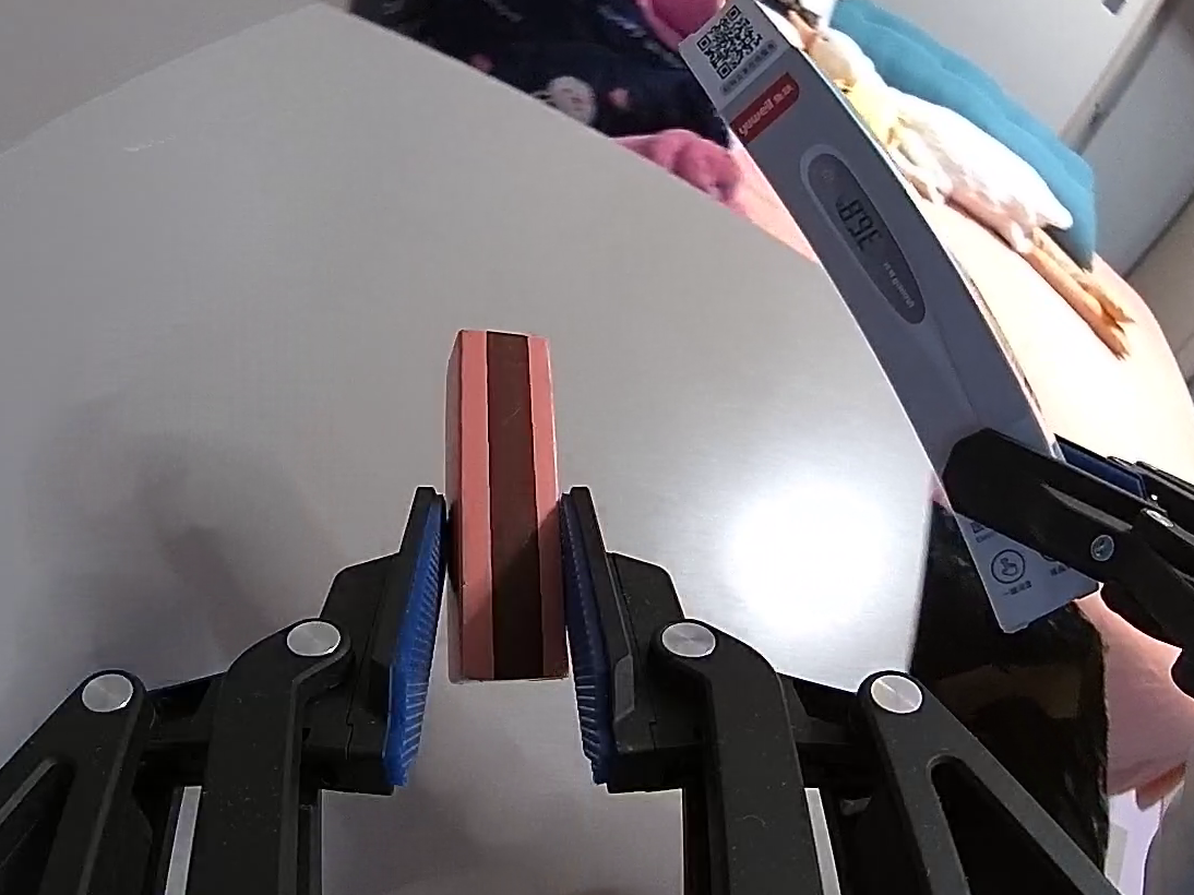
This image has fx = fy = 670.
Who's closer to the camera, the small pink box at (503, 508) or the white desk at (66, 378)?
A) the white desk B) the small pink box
B) the small pink box
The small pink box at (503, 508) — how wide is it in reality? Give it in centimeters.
1.9 cm.
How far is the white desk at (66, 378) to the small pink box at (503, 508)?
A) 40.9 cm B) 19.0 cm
B) 19.0 cm
